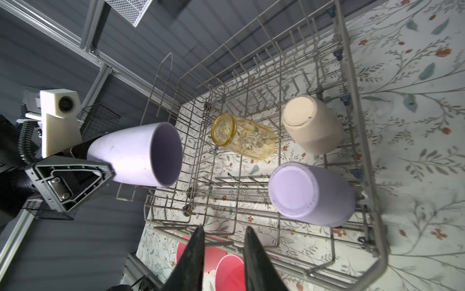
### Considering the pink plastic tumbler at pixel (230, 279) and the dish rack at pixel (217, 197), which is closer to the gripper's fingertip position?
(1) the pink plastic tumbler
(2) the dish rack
1

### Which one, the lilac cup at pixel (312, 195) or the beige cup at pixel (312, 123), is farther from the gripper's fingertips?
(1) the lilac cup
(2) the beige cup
2

